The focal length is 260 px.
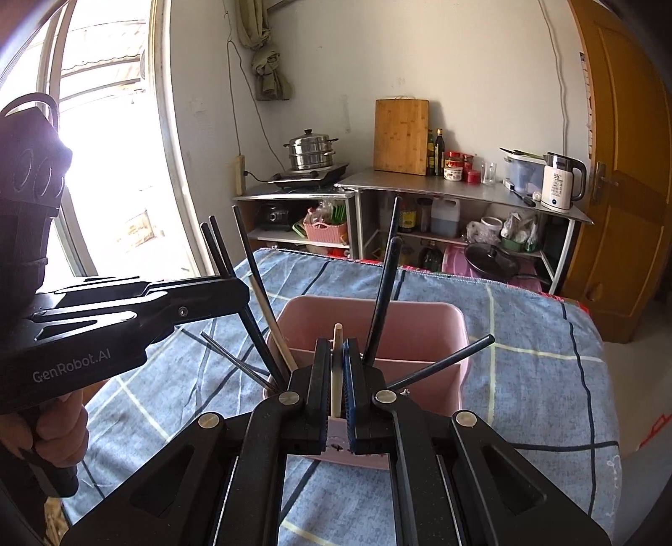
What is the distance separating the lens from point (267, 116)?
4.578 feet

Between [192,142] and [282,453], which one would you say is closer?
[282,453]

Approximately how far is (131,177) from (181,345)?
3.15m

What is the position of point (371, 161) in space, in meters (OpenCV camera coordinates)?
(0.224, -0.724, 1.426)

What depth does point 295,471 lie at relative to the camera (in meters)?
0.21

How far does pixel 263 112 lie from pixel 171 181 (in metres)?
0.75

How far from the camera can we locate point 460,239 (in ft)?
4.19

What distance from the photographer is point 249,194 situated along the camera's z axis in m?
1.35

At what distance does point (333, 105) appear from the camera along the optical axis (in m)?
1.32

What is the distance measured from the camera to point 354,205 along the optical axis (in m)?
1.15

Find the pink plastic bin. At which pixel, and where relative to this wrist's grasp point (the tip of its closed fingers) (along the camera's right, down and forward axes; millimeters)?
[349, 318], offset (12, -5, 95)

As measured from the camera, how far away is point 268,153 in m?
1.51

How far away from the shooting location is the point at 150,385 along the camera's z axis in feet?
0.98

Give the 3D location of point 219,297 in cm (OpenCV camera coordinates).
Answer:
(-5.6, 0.8, 11.9)

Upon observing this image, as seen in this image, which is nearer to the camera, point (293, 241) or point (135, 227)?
point (293, 241)

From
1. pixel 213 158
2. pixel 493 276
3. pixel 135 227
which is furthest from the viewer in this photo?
pixel 135 227

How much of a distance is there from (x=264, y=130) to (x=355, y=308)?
5.321 ft

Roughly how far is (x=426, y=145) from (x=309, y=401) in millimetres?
1429
